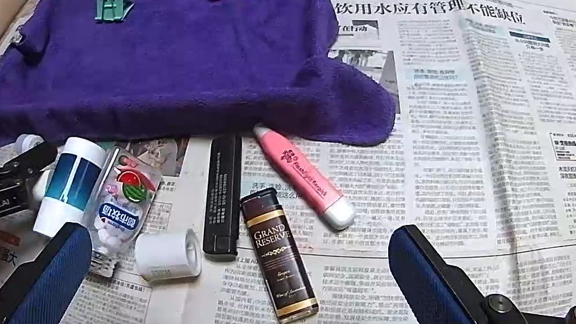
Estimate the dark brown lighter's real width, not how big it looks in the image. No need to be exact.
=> My estimate is 23 mm.
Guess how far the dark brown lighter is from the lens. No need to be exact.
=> Maybe 177 mm.
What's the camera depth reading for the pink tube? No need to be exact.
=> 212 mm.
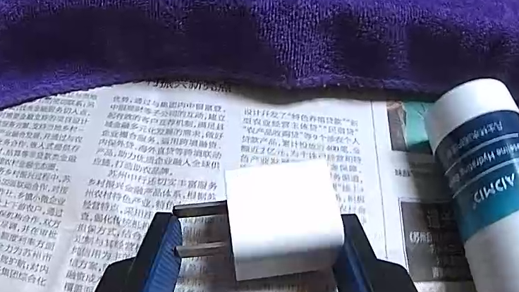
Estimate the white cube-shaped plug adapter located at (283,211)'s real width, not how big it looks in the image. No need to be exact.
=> My estimate is 28 mm.
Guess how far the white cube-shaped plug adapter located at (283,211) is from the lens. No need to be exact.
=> Maybe 105 mm.
